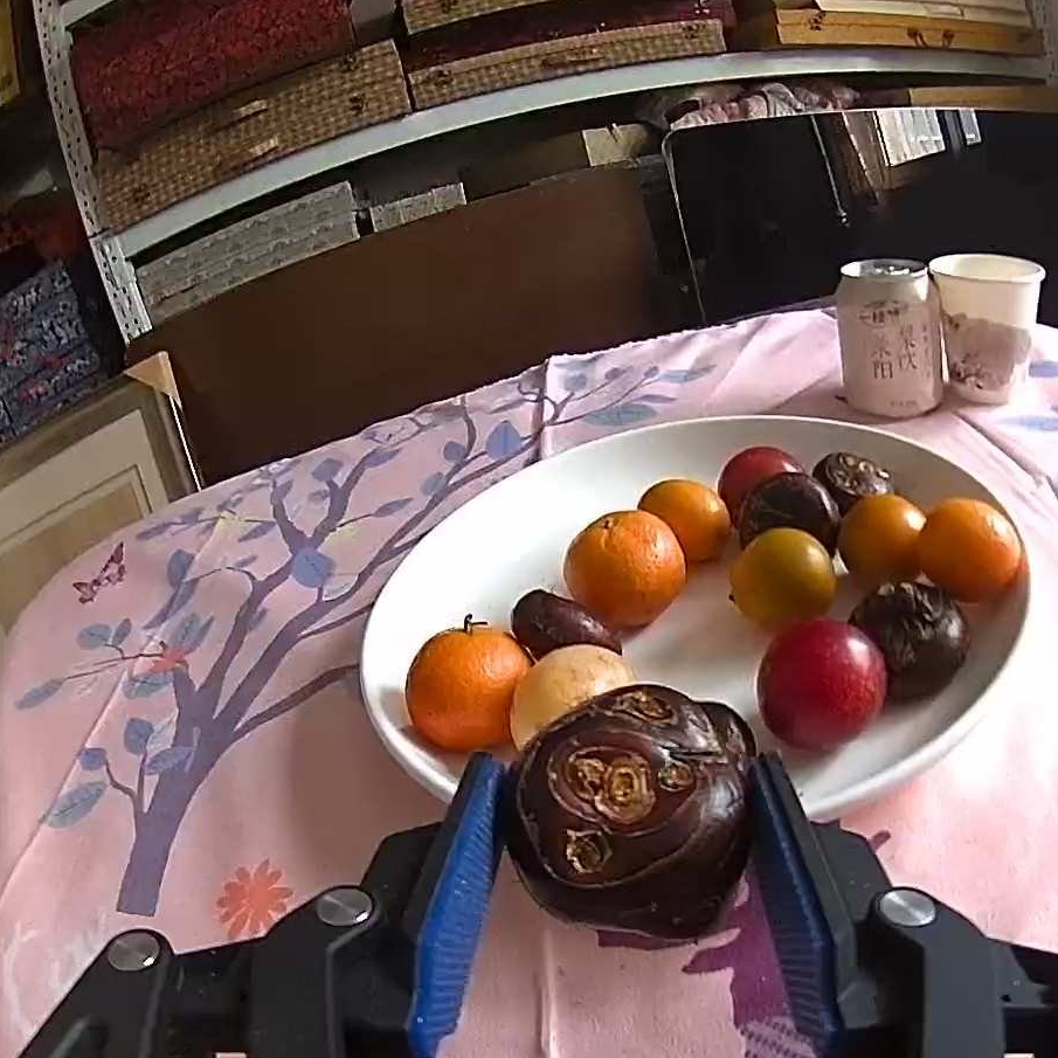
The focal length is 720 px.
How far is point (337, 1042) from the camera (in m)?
0.06
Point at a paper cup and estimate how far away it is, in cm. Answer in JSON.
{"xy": [986, 292], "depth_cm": 35.0}
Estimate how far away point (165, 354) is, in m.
0.94
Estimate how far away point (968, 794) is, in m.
0.20
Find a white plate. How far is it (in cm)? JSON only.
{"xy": [499, 546], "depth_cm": 33.5}
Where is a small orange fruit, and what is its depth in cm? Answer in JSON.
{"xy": [622, 567], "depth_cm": 26.5}
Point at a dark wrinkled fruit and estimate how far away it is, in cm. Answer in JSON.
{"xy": [622, 820], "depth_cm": 10.4}
